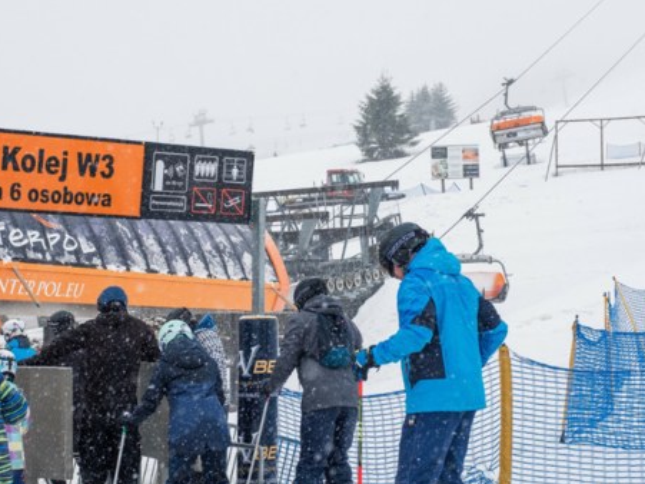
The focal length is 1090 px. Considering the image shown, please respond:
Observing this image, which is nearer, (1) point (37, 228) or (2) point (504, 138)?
(1) point (37, 228)

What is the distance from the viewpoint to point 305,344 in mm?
7506

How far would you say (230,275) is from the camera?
69.0 ft

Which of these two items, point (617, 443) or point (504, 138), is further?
point (504, 138)

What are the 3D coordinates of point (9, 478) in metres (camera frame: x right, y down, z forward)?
(-1.51, 1.14, 5.20)

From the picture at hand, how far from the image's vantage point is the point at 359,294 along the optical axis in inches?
1160

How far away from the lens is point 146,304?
63.7ft

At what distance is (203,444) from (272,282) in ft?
50.4

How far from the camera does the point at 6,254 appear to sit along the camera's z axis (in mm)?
18125

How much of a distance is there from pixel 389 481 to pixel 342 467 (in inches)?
78.5

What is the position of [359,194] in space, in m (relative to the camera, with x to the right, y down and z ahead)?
(1.04, -1.34, 30.59)

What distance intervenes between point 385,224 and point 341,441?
77.0 feet

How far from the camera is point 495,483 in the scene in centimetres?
902

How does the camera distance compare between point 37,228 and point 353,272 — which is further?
point 353,272

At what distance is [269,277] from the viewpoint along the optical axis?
22.2 meters

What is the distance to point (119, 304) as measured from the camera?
7.86 metres

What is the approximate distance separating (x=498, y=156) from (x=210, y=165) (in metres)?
55.9

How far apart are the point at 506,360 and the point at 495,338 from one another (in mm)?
2589

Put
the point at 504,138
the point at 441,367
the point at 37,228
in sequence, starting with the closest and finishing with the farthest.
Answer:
the point at 441,367, the point at 37,228, the point at 504,138

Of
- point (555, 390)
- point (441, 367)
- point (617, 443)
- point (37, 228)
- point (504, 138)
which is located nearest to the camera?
point (441, 367)

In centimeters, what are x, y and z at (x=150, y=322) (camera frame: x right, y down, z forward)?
(-287, 135, 1815)

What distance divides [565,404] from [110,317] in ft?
14.5

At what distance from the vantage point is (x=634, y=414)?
32.1ft
